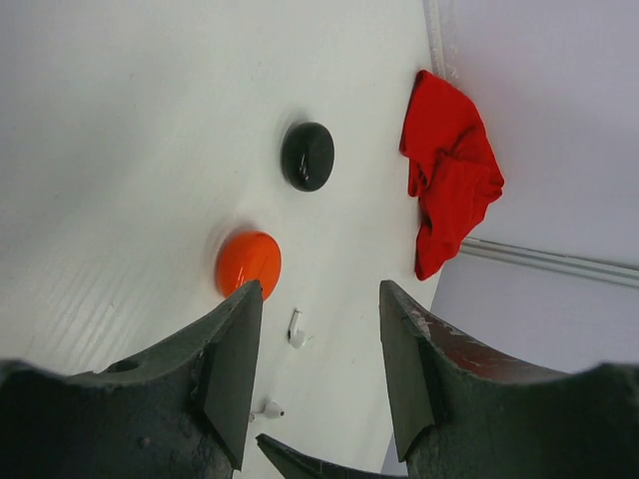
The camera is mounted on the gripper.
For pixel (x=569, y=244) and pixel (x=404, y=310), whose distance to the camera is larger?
pixel (x=569, y=244)
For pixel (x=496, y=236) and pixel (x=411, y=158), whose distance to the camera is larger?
pixel (x=496, y=236)
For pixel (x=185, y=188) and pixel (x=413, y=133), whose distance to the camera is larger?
pixel (x=413, y=133)
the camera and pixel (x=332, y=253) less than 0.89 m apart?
yep
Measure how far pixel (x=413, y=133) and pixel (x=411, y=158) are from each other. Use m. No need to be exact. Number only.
0.03
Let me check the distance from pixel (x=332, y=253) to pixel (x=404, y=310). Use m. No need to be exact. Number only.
0.26
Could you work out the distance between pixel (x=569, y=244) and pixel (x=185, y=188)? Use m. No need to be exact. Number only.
0.83
